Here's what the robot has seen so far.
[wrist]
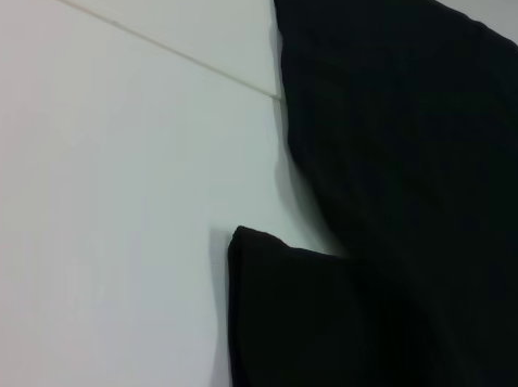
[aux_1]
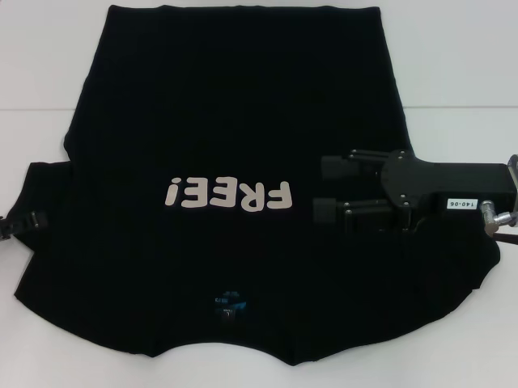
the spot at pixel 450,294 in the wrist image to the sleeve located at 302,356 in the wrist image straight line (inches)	4.1
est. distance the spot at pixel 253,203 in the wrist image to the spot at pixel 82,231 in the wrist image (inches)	3.5
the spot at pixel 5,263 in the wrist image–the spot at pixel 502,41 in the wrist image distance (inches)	22.5
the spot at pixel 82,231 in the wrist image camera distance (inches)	9.5
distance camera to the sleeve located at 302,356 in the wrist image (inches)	9.8
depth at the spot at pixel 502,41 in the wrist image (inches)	25.8
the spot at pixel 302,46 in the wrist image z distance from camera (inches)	17.2
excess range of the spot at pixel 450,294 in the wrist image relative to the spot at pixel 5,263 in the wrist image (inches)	4.0
